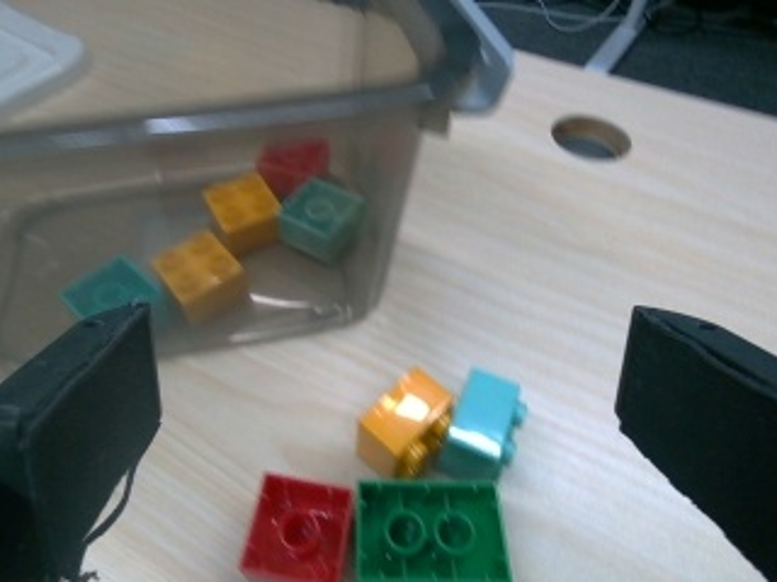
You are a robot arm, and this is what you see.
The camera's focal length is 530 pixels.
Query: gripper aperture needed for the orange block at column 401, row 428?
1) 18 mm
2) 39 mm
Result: 2)
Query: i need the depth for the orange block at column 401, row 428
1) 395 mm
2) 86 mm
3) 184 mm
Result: 3)
